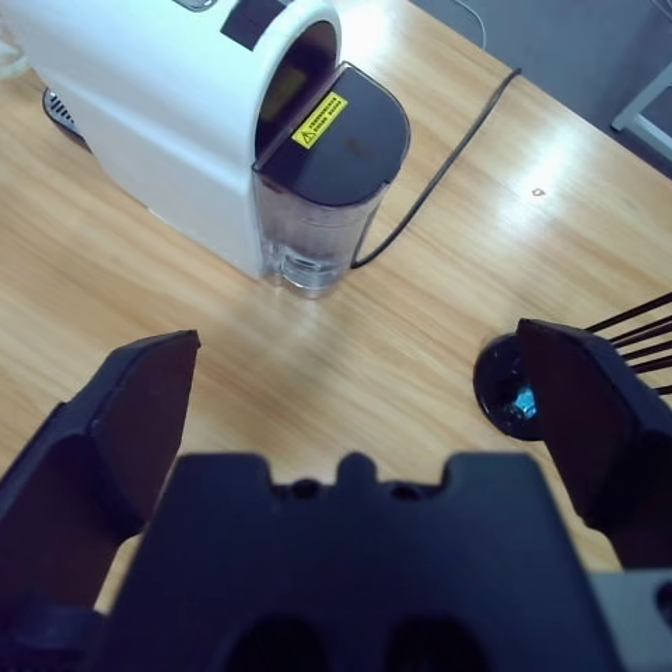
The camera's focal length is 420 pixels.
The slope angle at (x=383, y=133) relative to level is 1 degree.
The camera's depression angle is 73 degrees.
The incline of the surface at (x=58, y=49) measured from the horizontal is 88 degrees.
